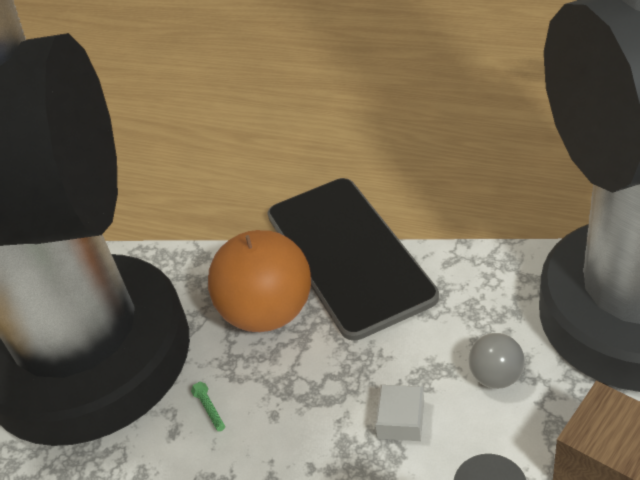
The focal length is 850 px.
- How far is the bolt located at [208, 405] away from the spot at pixel [604, 175]?
A: 28cm B: 17cm C: 47cm D: 10cm
- A
- is the block located at [400, 412] further away than 110cm from cam
A: No B: Yes
- A
- Depth comparison between the ball located at [496, 360] and the phone located at [354, 259]: which is farther?
A: the phone B: the ball
- A
- what depth is the spot at pixel [297, 438] at
A: 52cm B: 153cm C: 89cm
- A
